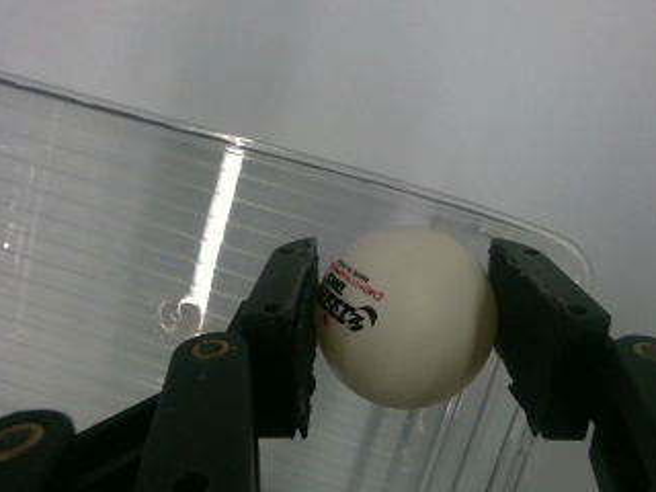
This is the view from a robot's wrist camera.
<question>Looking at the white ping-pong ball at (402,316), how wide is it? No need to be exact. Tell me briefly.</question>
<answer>The span of the white ping-pong ball at (402,316) from edge to edge is 3 centimeters.</answer>
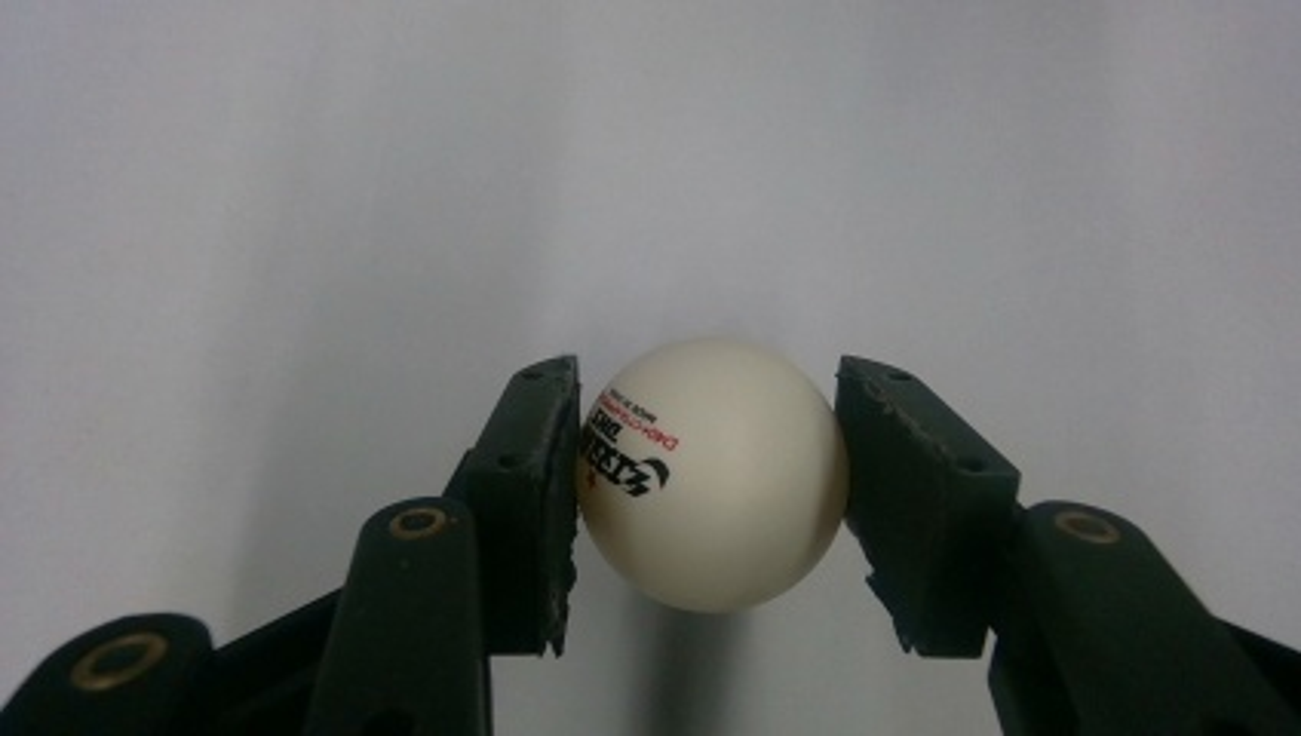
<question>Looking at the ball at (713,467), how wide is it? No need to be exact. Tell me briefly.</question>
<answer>The span of the ball at (713,467) from edge to edge is 3 centimeters.</answer>
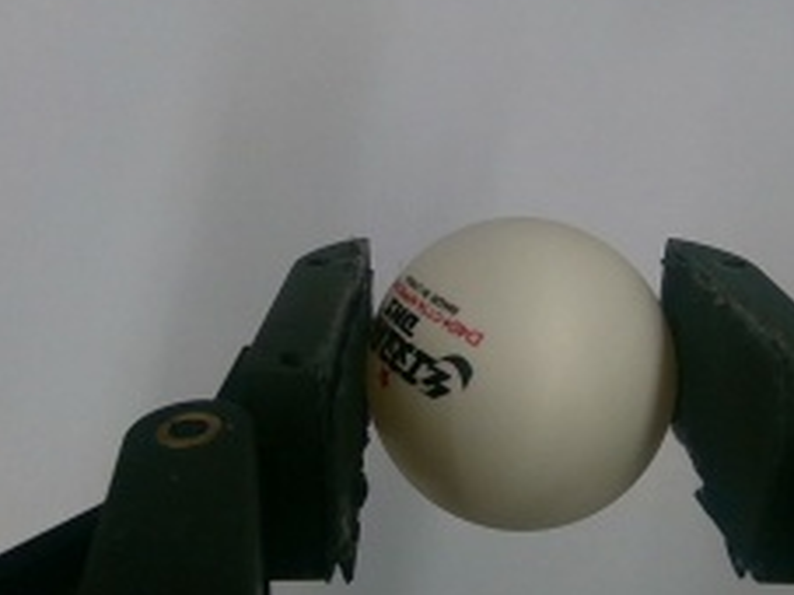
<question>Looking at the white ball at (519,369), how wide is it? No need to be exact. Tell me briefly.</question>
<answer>The span of the white ball at (519,369) from edge to edge is 3 centimeters.</answer>
